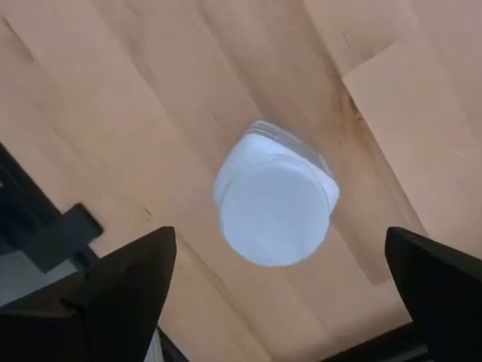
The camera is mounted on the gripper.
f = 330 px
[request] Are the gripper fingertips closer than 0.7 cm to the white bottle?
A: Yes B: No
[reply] B
